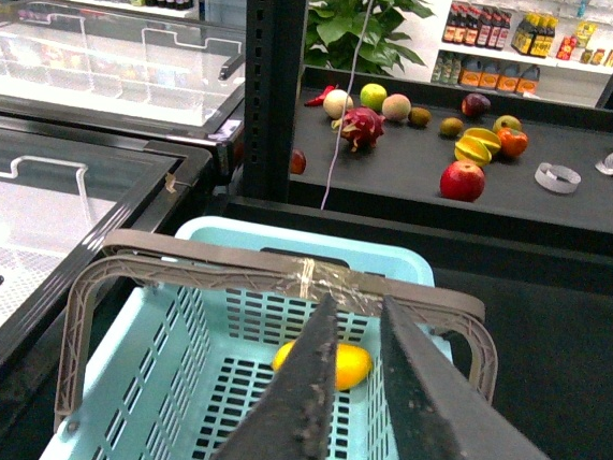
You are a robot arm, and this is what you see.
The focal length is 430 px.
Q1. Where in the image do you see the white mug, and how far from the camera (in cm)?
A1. not in the image

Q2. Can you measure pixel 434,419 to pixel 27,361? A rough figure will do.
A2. 41 cm

